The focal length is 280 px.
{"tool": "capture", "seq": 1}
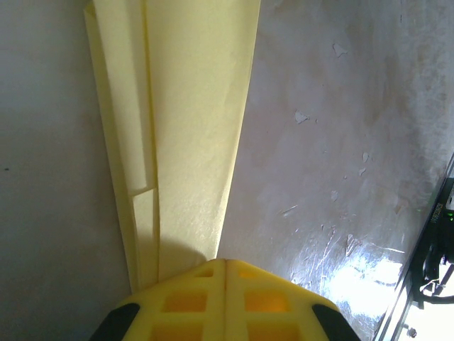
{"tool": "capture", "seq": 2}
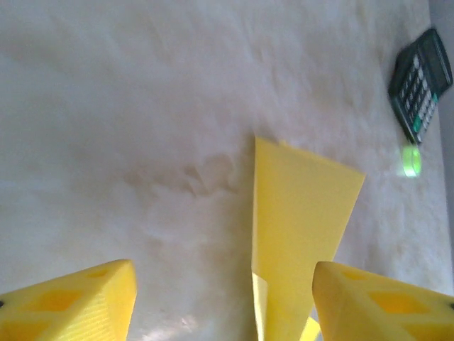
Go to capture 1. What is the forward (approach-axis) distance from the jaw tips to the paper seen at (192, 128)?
0.8 centimeters
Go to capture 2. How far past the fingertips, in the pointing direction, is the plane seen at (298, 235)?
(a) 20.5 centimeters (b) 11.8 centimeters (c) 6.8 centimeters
c
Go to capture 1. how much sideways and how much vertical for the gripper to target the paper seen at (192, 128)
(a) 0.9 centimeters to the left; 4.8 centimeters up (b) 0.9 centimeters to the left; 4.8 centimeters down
a
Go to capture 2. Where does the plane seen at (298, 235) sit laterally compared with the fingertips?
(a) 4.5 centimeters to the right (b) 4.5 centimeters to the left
a
